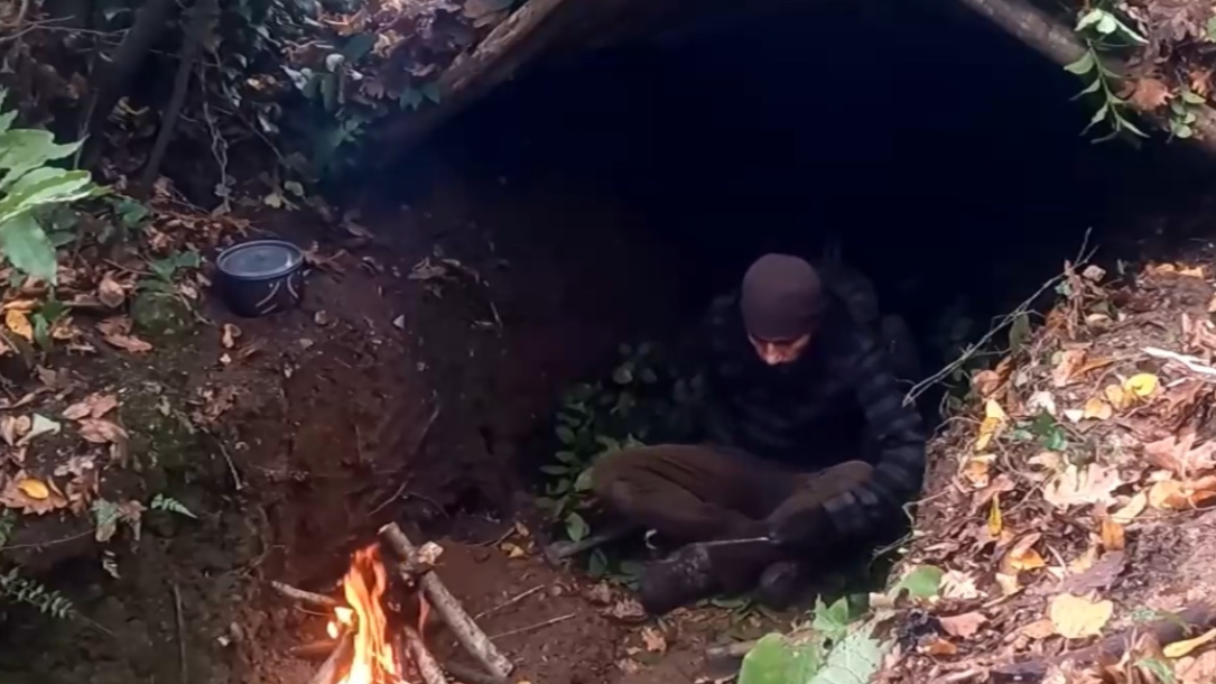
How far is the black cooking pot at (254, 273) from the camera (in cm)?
457.0
